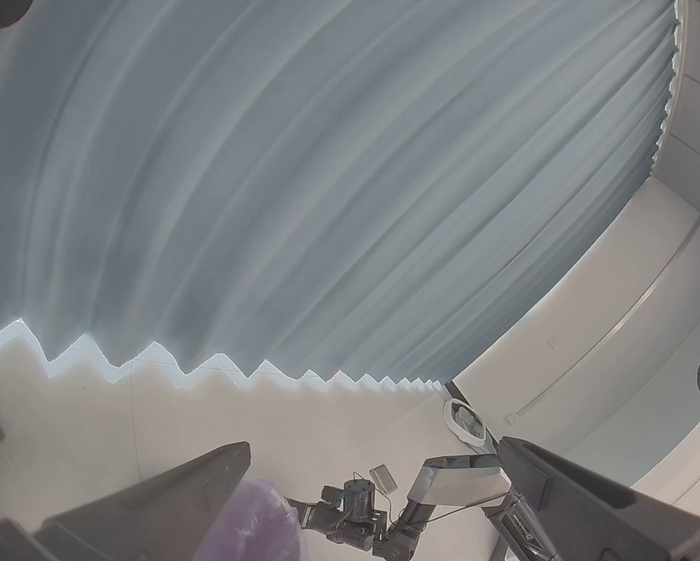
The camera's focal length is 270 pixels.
1. What is the distance between the camera and the point at 587,282, in metres? Round it.
1.62 metres.
2. What is the distance between the camera and the point at 600,196, in metres? Round it.
1.13 metres.
3. What is the distance between the camera and the point at 504,393, in metres? Round it.
1.81 metres.
4. What is the distance between the camera and the point at 487,314, in metres? Round it.
1.46 metres.
5. What is the distance between the camera and the point at 393,316, in metres? Round it.
1.00 metres.
